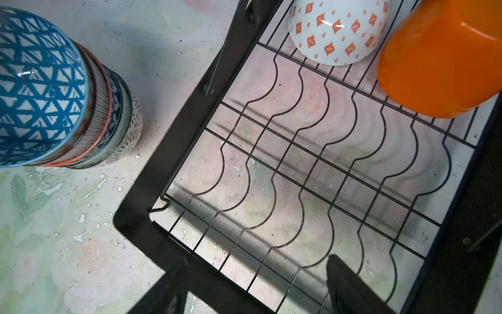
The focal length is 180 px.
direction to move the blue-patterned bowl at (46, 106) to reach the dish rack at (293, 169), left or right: right
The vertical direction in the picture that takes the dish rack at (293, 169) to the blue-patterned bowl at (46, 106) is up.
